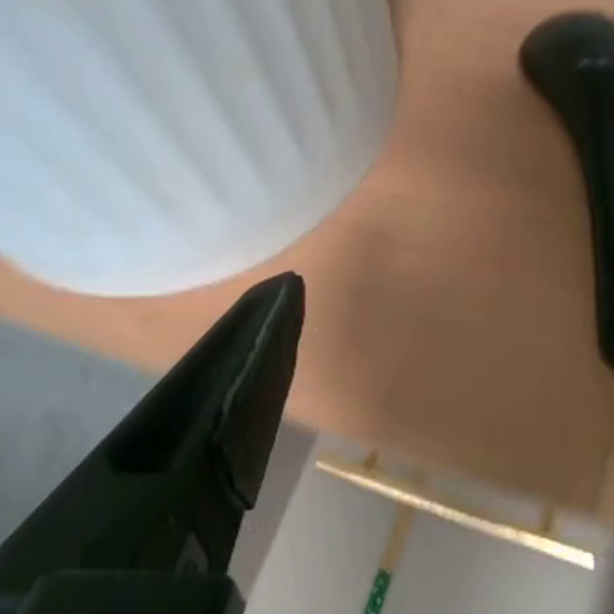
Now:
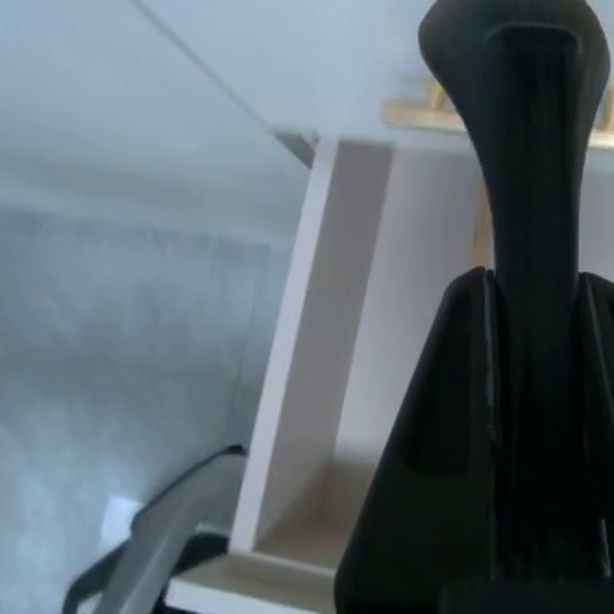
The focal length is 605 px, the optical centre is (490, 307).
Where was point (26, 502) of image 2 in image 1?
out of view
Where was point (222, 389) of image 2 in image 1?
hidden
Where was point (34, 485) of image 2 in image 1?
out of view
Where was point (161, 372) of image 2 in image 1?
hidden
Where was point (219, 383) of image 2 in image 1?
hidden
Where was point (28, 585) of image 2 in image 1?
out of view
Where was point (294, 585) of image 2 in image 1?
out of view
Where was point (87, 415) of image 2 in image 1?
out of view
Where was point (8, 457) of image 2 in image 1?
out of view
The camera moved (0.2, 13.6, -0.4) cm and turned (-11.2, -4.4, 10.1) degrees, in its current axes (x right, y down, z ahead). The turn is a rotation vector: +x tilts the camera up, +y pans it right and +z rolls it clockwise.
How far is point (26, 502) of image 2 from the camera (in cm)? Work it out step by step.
Same point in image 1: out of view, so can't triangulate
Depth: about 101.2 cm
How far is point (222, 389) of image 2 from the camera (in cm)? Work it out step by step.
Same point in image 1: hidden, so can't triangulate
Depth: about 94.5 cm
